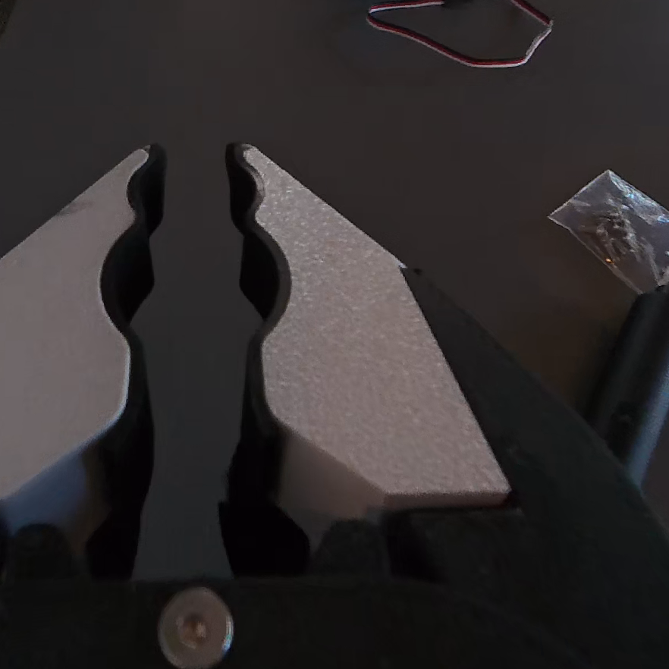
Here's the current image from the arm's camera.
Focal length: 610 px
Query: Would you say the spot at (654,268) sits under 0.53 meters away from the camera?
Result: Yes.
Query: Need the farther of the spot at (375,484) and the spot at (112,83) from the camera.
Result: spot at (112,83)
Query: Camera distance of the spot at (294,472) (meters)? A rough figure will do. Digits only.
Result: 0.08
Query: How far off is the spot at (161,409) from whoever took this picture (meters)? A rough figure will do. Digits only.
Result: 0.17
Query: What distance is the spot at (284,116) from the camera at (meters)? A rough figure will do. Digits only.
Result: 0.22
